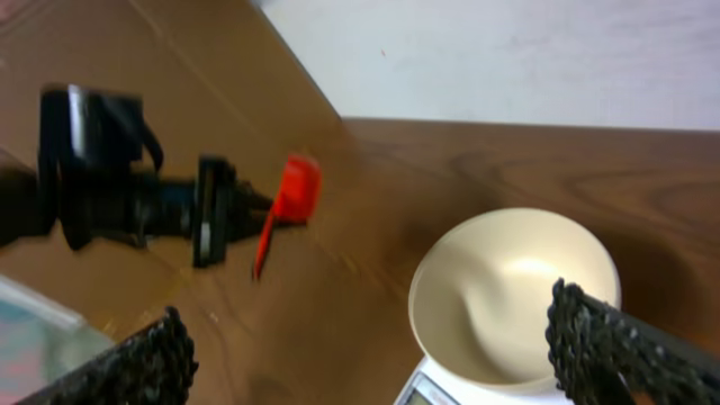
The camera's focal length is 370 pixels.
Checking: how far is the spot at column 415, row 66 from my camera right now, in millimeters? Somewhere near 667 mm.
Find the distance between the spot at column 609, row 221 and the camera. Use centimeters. That's 40.0 cm.
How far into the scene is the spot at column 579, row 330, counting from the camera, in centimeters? Looks like 7.7 cm.
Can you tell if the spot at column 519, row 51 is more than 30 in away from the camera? no
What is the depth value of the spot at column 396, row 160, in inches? About 28.9 in from the camera.
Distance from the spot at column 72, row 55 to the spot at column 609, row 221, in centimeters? That's roughly 97.3 cm.
